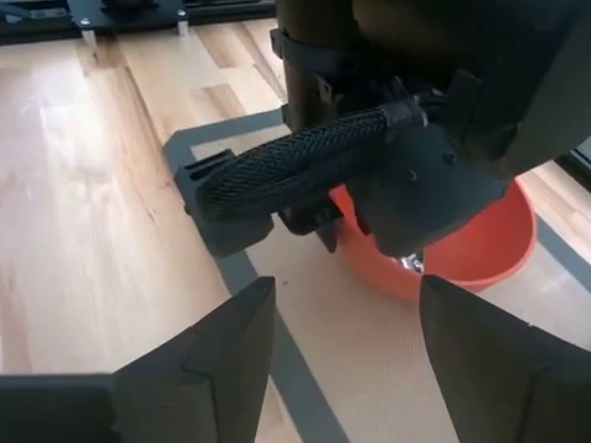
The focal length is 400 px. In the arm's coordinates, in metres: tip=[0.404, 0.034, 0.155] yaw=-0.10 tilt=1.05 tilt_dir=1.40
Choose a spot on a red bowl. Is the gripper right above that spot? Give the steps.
Red bowl: at (484, 251)
Where the gripper would land: (299, 432)
Gap right in the image ≈ 0.143 m
Gap up in the image ≈ 0.130 m
Image right, in the arm's axes = (cos(yaw), sin(yaw)) = (cos(-0.10), sin(-0.10)) = (0.995, -0.100)
Image up, in the arm's axes = (-sin(yaw), cos(yaw)) = (0.100, 0.995)
Move = gap right · image right + gap up · image up = 0.143 · (0.995, -0.100) + 0.130 · (0.100, 0.995) = (0.155, 0.115) m
Goal = tip + move = (0.404, 0.034) + (0.155, 0.115) = (0.559, 0.149) m
Length of the move = √(0.155² + 0.115²) = 0.193 m
Lined up (within 0.02 m)? 0.193 ≥ 0.02, so no
